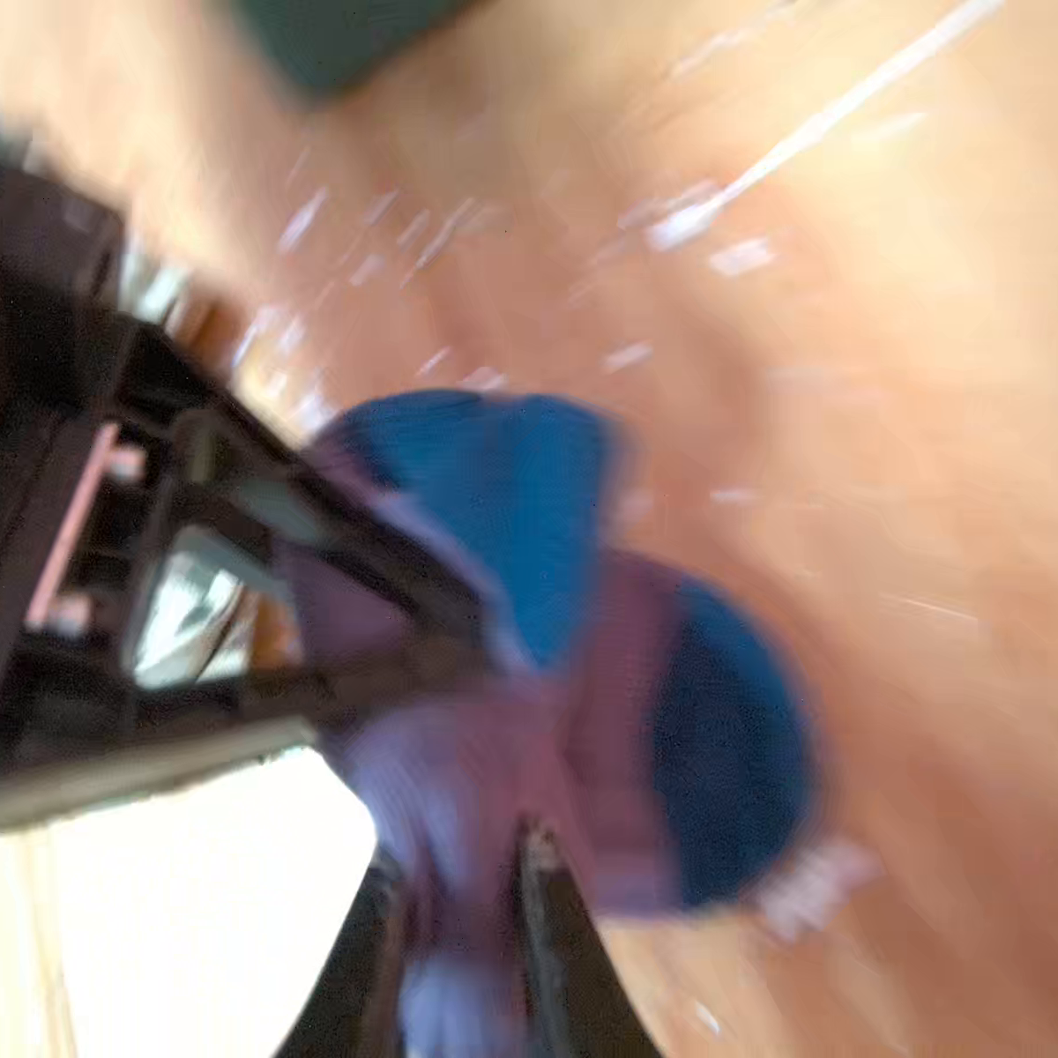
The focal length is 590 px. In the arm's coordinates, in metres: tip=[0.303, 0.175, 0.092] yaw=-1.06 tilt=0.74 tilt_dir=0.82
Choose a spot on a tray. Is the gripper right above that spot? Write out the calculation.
Tray: pixel (344, 36)
Spot straight below the gripper: (459, 850)
Error right in the image ≈ -0.060 m
Error up in the image ≈ 0.235 m
Image right, in the arm's axes = (cos(yaw), sin(yaw)) = (cos(-1.06), sin(-1.06)) = (0.489, -0.872)
Image up, in the arm's axes = (-sin(yaw), cos(yaw)) = (0.872, 0.489)
Move = error right * image right + error up * image up = -0.060 * (0.489, -0.872) + 0.235 * (0.872, 0.489) = (0.176, 0.167) m
Target = tip + move = (0.303, 0.175) + (0.176, 0.167) = (0.479, 0.342) m
Length of the move = sqrt(0.176^2 + 0.167^2) = 0.243 m
Lined up (within 0.02 m)? 0.243 >= 0.02, so no
